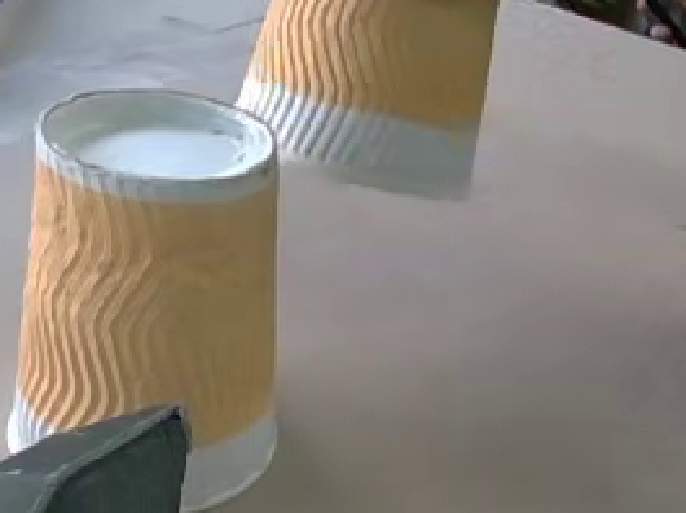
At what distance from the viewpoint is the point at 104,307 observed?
239mm

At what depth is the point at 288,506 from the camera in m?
0.261

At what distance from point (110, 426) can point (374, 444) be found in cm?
20.1

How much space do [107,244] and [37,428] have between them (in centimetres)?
5.5

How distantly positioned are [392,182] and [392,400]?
7.6 cm

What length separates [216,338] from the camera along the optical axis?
24.6 cm

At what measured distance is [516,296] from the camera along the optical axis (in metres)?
0.374

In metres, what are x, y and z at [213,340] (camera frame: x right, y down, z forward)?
(-0.030, 0.020, 0.246)

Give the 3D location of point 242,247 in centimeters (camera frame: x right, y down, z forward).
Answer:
(-2.3, -0.2, 24.2)

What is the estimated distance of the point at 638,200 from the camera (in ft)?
1.568

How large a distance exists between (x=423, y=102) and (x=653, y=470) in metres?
0.132

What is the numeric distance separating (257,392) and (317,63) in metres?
0.108

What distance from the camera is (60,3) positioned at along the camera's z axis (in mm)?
596

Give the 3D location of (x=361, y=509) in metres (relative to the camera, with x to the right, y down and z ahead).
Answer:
(0.005, 0.066, 0.265)

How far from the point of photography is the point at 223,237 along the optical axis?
0.778ft

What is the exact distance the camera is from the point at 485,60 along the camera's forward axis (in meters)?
0.324

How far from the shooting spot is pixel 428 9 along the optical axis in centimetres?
30.5

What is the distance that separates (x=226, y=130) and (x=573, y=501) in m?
0.137
